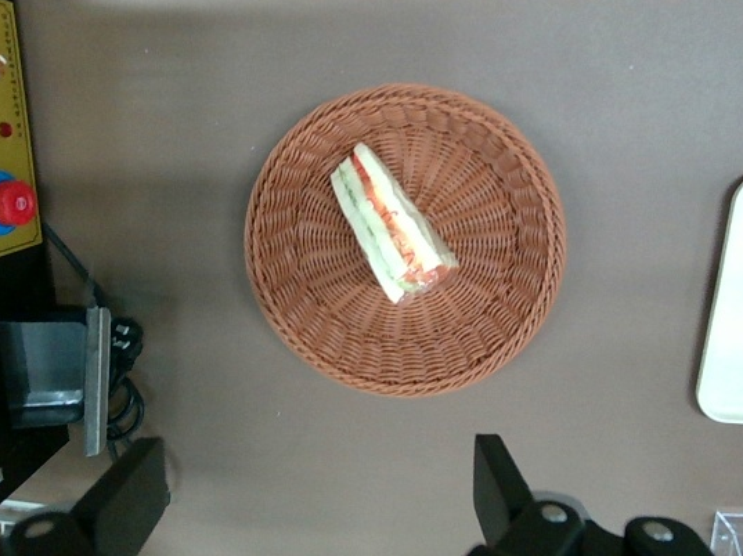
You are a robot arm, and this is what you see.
camera depth of the round reddish-brown wicker basket: 20.8 in
true width of the round reddish-brown wicker basket: 11.5 in
lens-to-sandwich distance: 17.4 in
